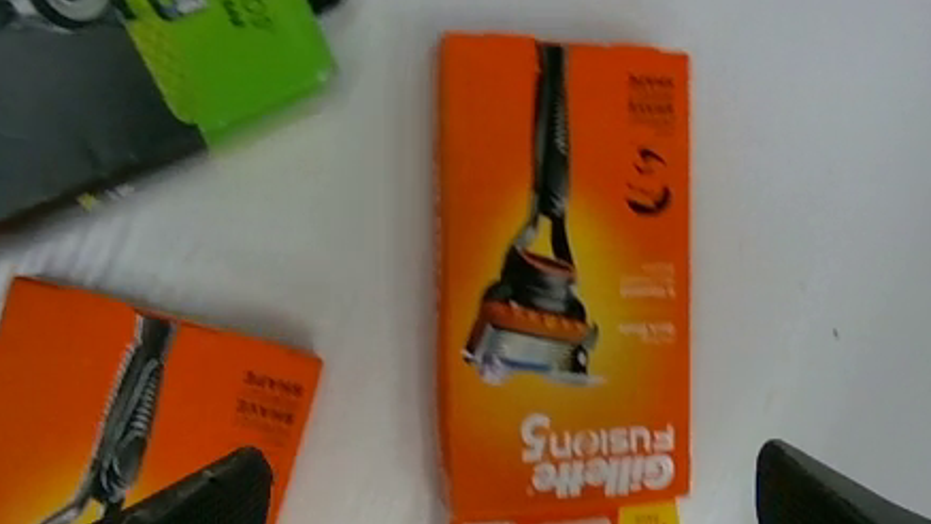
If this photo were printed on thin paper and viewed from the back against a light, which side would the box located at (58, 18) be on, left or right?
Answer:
right
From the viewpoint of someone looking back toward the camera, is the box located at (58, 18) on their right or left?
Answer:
right
